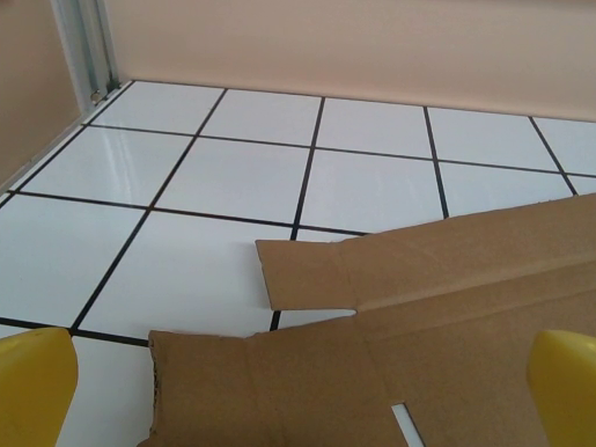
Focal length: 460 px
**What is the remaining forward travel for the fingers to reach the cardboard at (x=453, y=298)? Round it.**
0.13 m

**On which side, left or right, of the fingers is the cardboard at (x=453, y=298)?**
right

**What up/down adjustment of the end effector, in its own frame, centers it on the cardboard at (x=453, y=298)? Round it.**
0.10 m down

